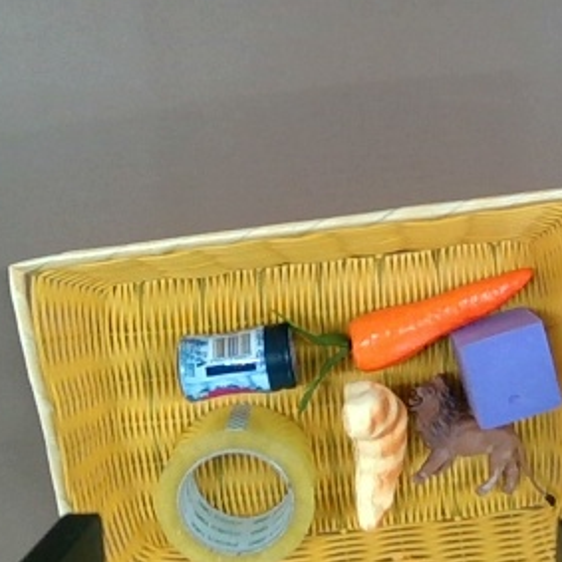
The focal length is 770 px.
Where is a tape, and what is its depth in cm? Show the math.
Location: (217, 541)
Endpoints: (159, 487), (312, 487)
Size in the image = 312 - 159 = 153 px
Actual size ~ 10.7 cm
Distance from the camera = focal length * actual size / size in the image = 770 * 10.7 / 153 = 53.8 cm
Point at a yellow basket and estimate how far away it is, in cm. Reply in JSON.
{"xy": [102, 314], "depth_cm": 56.0}
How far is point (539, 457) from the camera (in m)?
0.584
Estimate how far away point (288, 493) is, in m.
0.569
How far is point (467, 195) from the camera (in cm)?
56.1
